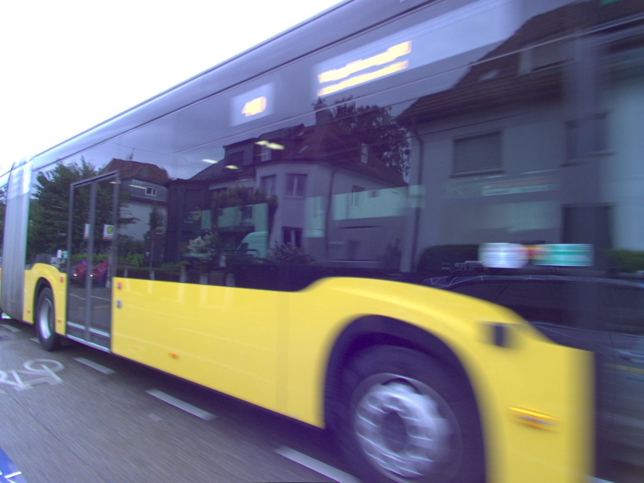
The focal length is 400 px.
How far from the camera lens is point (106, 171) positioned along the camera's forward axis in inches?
178

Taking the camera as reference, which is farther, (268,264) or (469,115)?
(268,264)

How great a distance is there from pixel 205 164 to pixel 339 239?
106 inches

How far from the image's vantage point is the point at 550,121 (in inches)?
71.7

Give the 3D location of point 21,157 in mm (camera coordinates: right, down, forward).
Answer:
(-5629, -1531, 7198)

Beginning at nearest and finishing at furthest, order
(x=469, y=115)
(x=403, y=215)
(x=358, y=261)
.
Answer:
(x=469, y=115) → (x=403, y=215) → (x=358, y=261)

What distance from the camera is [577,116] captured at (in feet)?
5.94

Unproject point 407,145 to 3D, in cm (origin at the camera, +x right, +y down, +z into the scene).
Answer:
(88, -97, 424)

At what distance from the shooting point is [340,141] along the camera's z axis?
7.80 feet

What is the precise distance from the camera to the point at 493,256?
6.40ft

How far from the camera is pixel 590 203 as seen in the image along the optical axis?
10.8 ft

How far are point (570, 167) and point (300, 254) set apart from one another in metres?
1.52

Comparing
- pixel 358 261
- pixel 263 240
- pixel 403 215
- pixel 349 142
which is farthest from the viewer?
pixel 263 240

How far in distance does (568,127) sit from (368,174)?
3.04 ft

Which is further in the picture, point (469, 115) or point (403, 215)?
point (403, 215)

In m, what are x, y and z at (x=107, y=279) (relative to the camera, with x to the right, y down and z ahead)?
(-2.45, 0.42, 4.43)

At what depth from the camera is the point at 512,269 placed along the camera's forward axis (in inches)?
70.0

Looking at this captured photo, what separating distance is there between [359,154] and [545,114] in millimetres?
1001

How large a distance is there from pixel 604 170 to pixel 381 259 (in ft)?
7.01

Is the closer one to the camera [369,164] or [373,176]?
[369,164]

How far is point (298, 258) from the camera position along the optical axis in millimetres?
2602

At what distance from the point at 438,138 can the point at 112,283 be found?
377cm

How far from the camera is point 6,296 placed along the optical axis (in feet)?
22.9
